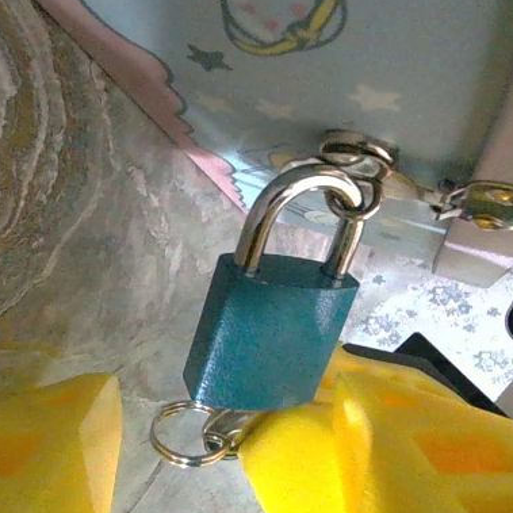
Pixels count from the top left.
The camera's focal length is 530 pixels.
### Need the small teal-blue padlock at <274, 316>'s length.
Approximately 4.3cm.

### For a two-finger grasp, how wide is the small teal-blue padlock at <274, 316>?
Approximately 2.4cm.

